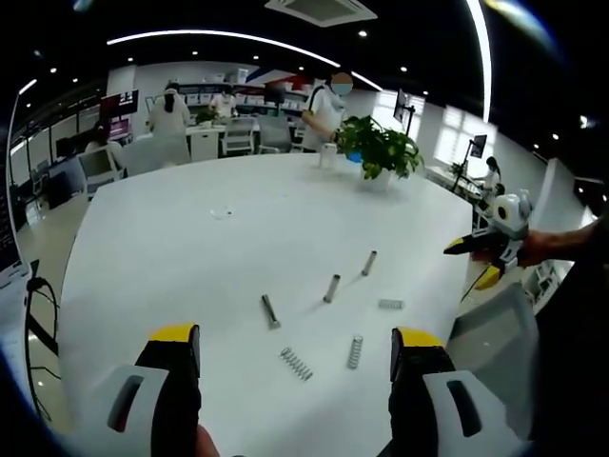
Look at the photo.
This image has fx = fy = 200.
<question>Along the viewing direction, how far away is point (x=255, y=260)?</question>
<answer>The camera is 0.388 m from point (x=255, y=260).</answer>
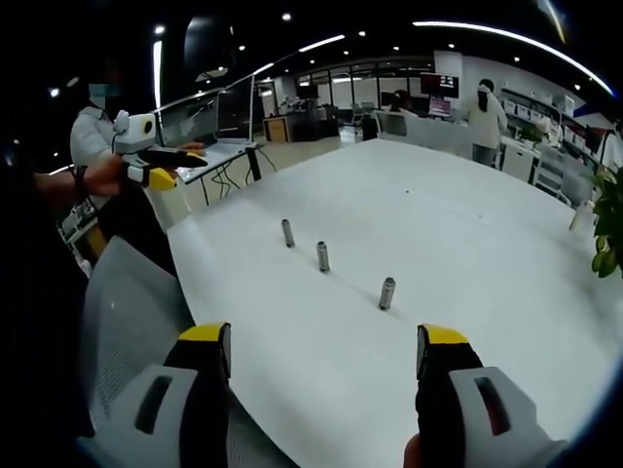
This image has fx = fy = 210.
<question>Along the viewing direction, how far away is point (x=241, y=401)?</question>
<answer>The camera is 0.177 m from point (x=241, y=401).</answer>
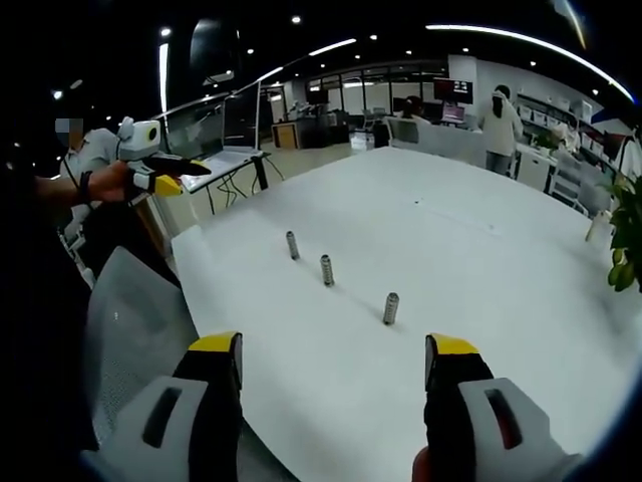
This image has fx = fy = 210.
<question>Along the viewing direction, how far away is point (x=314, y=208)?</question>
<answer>The camera is 0.567 m from point (x=314, y=208).</answer>
